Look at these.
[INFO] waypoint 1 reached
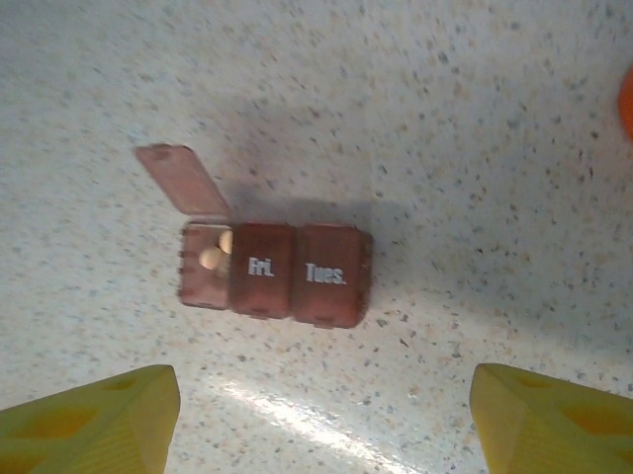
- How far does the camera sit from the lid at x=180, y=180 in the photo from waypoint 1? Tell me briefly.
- Close to 6.0 inches.
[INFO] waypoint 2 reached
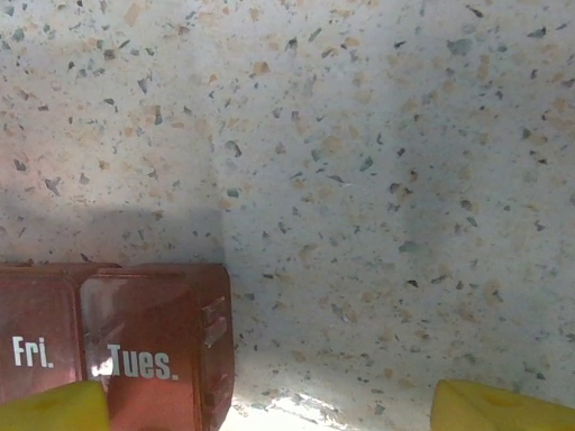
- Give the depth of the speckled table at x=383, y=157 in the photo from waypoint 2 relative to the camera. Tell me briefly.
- Maybe 3.9 inches.
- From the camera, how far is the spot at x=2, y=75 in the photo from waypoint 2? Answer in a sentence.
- It's 4.7 inches away.
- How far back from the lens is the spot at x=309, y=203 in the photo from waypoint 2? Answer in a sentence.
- It's 4.1 inches away.
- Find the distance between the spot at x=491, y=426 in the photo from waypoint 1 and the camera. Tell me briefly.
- Around 3.3 inches.
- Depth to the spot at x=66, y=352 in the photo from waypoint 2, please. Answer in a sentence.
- It's about 3.7 inches away.
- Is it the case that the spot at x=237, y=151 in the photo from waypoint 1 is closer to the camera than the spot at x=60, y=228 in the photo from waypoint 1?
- Yes.
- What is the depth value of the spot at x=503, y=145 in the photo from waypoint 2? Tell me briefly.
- Close to 3.7 inches.
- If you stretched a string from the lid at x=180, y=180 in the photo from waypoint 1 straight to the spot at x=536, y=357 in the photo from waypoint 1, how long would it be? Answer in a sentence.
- They're about 6.0 inches apart.
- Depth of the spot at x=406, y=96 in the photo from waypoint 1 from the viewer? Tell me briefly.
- About 6.5 inches.
